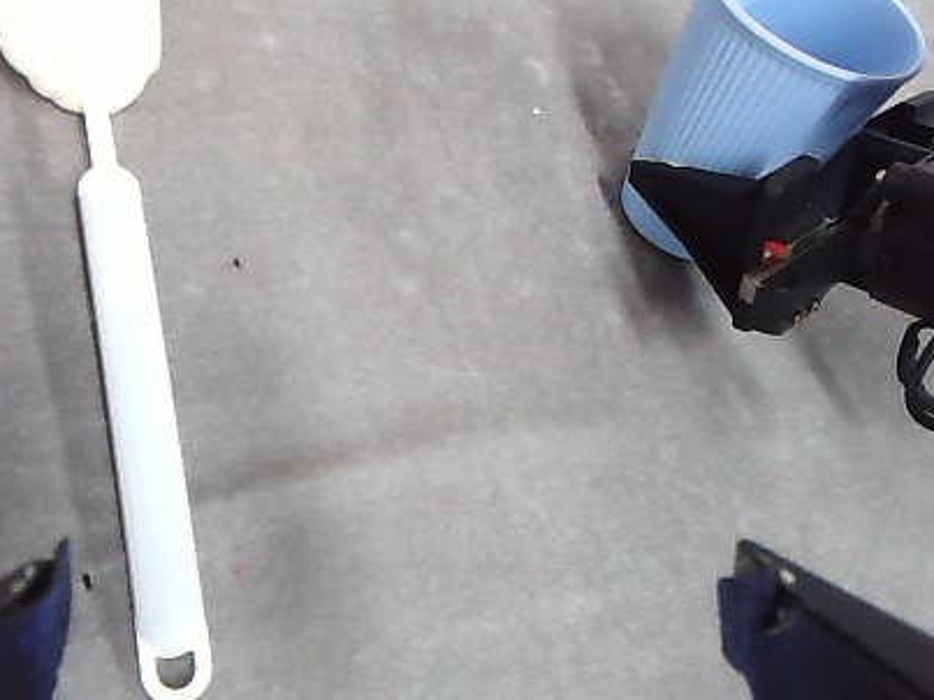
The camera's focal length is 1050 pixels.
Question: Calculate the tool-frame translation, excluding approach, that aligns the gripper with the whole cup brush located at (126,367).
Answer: Left 8.2cm, down 3.7cm

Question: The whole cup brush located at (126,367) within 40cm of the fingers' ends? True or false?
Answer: True

